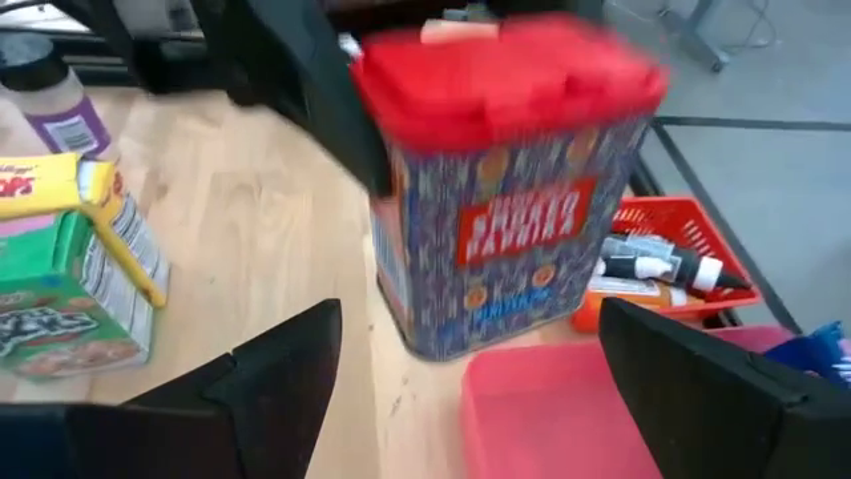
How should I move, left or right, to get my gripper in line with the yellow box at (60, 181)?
Left
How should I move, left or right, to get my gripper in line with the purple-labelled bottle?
Left
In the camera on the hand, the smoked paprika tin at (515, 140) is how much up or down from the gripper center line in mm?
44 mm up
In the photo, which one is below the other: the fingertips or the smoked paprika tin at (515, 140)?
The fingertips
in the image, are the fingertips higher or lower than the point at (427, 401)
Higher
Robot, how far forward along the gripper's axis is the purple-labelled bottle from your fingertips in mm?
Approx. 243 mm
